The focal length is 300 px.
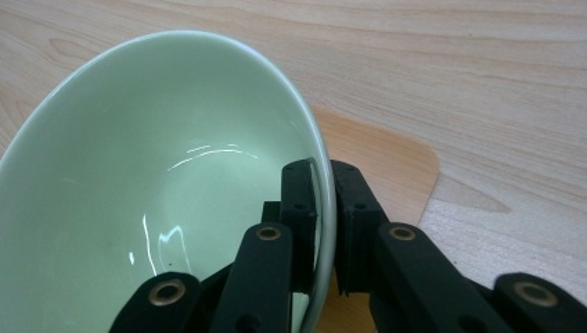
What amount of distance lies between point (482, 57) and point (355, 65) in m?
0.057

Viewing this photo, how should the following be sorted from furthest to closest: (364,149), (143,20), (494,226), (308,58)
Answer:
(143,20) > (308,58) > (364,149) > (494,226)

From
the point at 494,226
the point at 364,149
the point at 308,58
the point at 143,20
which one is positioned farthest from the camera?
the point at 143,20

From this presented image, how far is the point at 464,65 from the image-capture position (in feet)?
0.444

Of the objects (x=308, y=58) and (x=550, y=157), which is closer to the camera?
(x=550, y=157)

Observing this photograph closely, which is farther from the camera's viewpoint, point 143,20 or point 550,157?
point 143,20

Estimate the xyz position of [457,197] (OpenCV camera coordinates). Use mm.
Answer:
(67, 13, 122)

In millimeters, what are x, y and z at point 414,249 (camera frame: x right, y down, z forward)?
(26, 17, 63)

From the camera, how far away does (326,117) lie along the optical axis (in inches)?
5.81

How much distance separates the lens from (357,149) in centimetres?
13.9

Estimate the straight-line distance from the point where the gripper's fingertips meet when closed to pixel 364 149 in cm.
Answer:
3.8

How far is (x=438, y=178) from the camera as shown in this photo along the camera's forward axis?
12.6cm

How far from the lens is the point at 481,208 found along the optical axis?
118 millimetres

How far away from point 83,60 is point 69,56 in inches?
0.70

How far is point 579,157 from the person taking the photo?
0.371 ft

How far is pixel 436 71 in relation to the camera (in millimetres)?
139

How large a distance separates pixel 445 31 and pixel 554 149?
70mm

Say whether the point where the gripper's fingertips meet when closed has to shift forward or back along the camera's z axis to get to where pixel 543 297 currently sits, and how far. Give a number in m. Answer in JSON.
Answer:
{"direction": "back", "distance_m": 0.060}

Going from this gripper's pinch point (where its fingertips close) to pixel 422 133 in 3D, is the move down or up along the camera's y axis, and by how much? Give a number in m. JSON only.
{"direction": "up", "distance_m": 0.021}

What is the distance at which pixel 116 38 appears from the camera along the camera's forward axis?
0.708 ft

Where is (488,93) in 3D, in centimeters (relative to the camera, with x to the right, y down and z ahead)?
(8.5, -3.1, 12.9)

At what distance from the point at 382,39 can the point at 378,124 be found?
46 mm

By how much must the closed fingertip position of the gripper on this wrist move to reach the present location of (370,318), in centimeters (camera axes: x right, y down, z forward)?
(2.2, 5.3, 0.4)

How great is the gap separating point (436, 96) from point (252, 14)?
4.64 inches

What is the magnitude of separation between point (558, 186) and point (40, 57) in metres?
0.338

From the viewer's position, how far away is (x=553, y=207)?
0.365ft

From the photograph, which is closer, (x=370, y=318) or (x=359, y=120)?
(x=370, y=318)
